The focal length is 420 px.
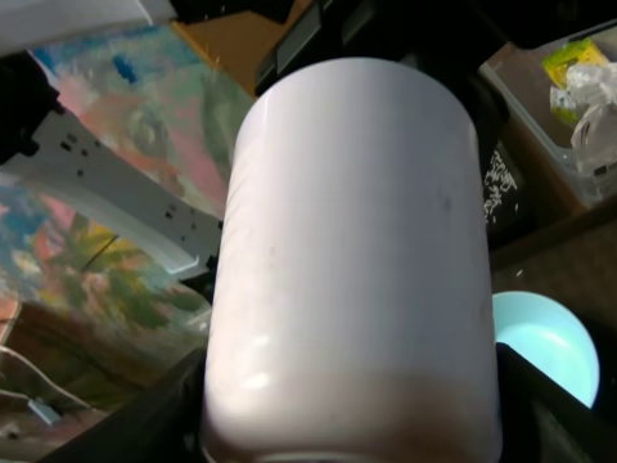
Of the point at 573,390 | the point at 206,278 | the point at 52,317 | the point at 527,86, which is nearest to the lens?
the point at 573,390

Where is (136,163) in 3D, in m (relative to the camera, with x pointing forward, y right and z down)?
(1.091, -0.433, -0.172)

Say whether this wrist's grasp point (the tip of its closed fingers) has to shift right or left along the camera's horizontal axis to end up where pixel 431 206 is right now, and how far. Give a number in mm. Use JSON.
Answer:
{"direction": "right", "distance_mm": 18}

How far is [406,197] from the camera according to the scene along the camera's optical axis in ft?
0.263

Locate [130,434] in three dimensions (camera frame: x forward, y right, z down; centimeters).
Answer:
(6.9, -2.8, 3.2)

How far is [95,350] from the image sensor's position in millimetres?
1702

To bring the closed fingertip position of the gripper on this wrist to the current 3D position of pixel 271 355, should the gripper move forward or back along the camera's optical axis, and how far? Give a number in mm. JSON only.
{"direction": "back", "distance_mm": 23}

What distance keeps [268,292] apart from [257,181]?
26 millimetres

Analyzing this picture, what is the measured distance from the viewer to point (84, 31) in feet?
0.774

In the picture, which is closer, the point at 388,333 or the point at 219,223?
the point at 388,333

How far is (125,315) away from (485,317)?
167.1 centimetres

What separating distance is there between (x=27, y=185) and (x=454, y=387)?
0.384 meters

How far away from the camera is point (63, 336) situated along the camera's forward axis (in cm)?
162.8

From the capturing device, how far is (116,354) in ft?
5.688

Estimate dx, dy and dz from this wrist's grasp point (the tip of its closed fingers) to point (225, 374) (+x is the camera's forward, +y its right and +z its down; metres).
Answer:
(-0.019, -0.022, -0.009)

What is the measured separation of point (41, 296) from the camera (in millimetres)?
1468

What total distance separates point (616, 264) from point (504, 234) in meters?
0.101

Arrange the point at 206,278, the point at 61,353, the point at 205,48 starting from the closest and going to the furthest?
1. the point at 206,278
2. the point at 205,48
3. the point at 61,353

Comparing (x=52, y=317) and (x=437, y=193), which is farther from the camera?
(x=52, y=317)

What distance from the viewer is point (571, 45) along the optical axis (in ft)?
1.532

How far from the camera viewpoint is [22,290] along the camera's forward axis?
1.441 metres

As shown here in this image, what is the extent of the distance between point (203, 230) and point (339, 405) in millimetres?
413

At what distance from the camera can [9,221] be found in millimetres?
1239

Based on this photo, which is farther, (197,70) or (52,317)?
(52,317)

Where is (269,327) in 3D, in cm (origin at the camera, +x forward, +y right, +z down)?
(7.4, -0.7, 1.7)

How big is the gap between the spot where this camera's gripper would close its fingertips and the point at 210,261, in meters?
0.382

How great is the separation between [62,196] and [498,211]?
0.419m
